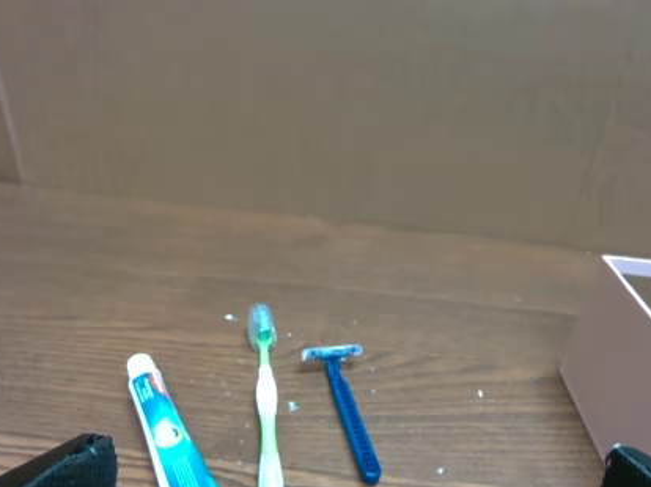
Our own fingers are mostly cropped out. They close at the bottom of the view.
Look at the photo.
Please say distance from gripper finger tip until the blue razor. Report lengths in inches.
10.9

